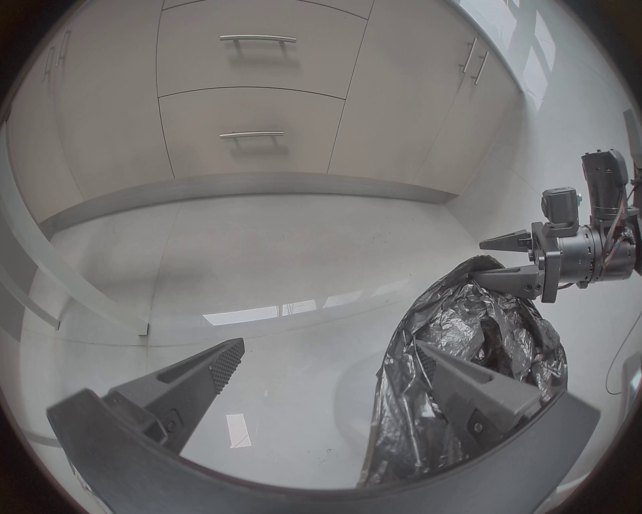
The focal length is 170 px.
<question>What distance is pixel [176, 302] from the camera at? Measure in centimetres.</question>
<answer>29.1 cm.</answer>
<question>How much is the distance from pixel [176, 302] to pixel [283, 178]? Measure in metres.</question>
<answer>0.464 m.</answer>
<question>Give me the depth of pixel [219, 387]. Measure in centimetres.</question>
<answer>6.5 cm.</answer>
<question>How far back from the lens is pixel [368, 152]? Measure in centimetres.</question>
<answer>48.6 cm.</answer>
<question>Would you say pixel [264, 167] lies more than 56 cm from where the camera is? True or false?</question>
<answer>False.</answer>
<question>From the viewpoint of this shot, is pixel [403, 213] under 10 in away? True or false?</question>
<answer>False.</answer>
